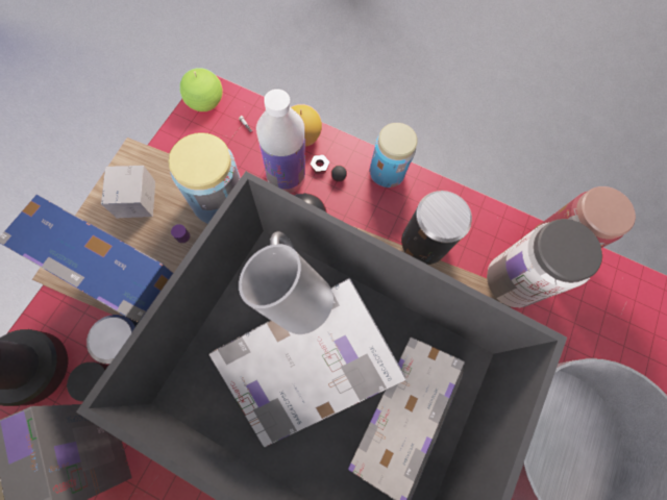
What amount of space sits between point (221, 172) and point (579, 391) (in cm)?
57.7

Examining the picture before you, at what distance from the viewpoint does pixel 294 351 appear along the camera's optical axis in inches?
20.11

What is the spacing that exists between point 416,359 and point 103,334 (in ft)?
1.178

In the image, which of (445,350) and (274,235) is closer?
(274,235)

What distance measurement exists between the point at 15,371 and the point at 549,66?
2.186 meters

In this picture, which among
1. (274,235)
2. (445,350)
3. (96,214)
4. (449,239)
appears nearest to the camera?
(274,235)

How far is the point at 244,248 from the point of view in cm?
60.2

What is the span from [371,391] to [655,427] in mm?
356

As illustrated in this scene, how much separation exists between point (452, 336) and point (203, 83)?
544mm

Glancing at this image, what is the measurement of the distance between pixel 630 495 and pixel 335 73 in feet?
5.688

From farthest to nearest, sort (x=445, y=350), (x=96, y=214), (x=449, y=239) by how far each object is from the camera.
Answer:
(x=96, y=214) → (x=445, y=350) → (x=449, y=239)

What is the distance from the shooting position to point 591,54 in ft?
6.362

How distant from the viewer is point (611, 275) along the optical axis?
656 millimetres

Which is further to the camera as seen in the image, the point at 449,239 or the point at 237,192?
the point at 449,239

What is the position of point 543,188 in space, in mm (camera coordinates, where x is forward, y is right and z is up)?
(1702, 851, 251)

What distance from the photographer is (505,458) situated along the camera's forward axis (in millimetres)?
424

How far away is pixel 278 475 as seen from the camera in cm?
54.1

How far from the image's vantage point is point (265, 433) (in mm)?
530

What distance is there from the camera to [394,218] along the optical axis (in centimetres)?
66.9

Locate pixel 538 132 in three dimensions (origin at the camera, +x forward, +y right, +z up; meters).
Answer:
(1.787, 0.871, 0.498)

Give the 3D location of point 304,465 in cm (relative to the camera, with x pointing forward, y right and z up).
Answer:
(54.6, -3.7, -28.0)

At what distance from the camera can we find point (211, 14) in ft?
6.259
